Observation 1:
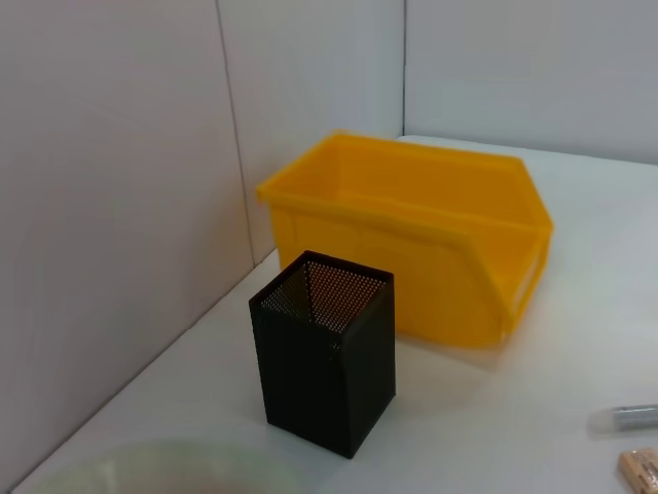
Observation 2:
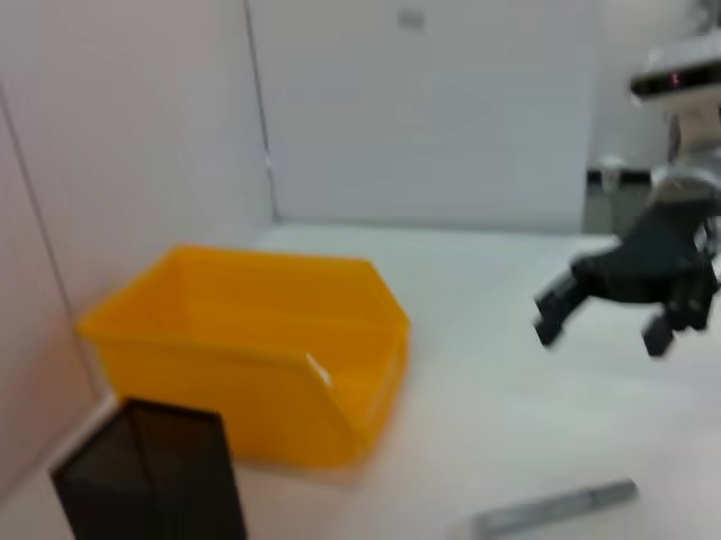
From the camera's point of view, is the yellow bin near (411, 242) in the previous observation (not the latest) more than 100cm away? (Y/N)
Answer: N.
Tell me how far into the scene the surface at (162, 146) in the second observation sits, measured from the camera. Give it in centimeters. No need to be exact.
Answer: 69cm.
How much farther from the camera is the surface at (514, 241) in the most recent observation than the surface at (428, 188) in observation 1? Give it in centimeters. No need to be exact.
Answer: 25cm.
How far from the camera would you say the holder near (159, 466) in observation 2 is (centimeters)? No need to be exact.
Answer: 40cm.
